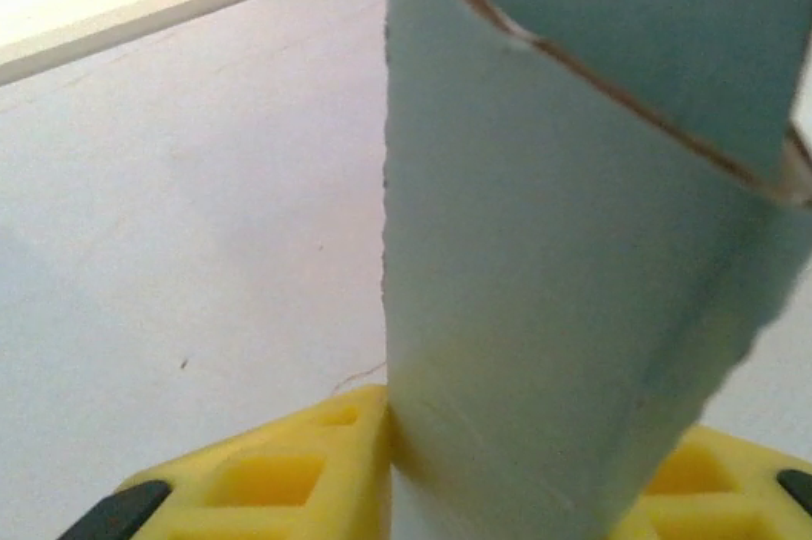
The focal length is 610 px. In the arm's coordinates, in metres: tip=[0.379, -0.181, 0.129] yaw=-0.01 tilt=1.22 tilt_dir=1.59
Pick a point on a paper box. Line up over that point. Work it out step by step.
Paper box: pixel (585, 207)
Where the gripper would land: (473, 413)
Gap right in the image ≈ 0.014 m
Gap up in the image ≈ -0.005 m (measured in the arm's xy plane; from this camera angle, the point appears above the landing spot)
Image right, in the arm's axes = (cos(yaw), sin(yaw)) = (cos(-0.01), sin(-0.01)) = (1.000, -0.010)
Image up, in the arm's axes = (-sin(yaw), cos(yaw)) = (0.010, 1.000)
Move = gap right · image right + gap up · image up = 0.014 · (1.000, -0.010) + (-0.005) · (0.010, 1.000) = (0.014, -0.005) m
Goal = tip + move = (0.379, -0.181) + (0.014, -0.005) = (0.393, -0.186) m
Distance to move = √(0.014² + (-0.005)²) = 0.015 m
Lined up to begin with (within 0.02 m)? 0.015 < 0.02, so yes
